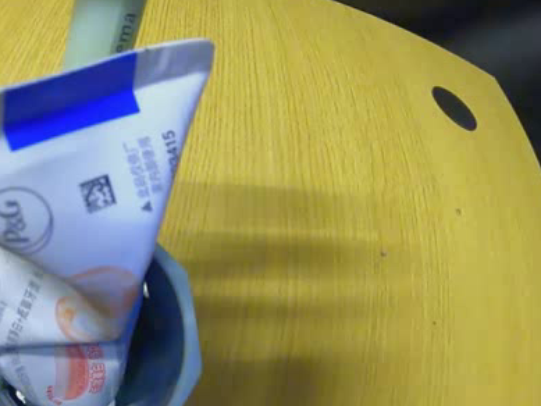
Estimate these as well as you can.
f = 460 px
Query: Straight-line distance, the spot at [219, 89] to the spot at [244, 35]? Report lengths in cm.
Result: 8.9
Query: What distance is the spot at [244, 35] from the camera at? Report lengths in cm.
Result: 35.1
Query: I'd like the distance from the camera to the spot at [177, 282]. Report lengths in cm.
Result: 10.6
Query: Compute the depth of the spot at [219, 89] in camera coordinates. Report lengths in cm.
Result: 29.8
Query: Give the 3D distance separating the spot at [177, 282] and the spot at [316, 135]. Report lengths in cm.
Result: 22.4
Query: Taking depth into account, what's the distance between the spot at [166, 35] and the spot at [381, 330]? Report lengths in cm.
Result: 26.6
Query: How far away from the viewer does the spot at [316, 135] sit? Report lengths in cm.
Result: 30.9
